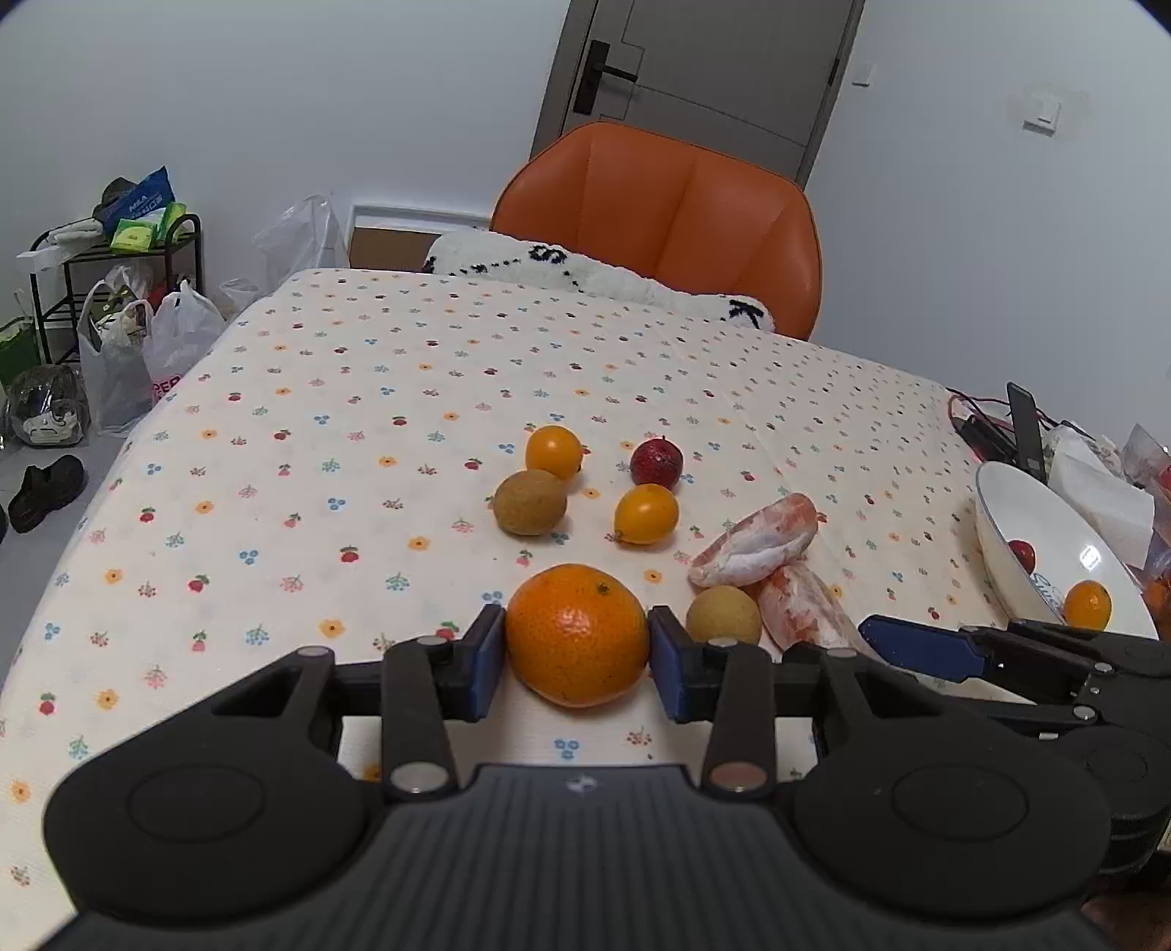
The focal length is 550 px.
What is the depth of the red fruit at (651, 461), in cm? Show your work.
Real size ≈ 2.4 cm
Opposite edges: (631, 458), (682, 466)
Size in pixels = √((682 − 631)² + (466 − 458)²) = 52 px
Distance from the camera = focal length × real size ÷ size in pixels = 550 × 2.4 ÷ 52 = 25.4 cm
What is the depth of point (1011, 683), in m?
0.144
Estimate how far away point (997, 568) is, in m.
0.239
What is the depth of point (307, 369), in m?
0.263
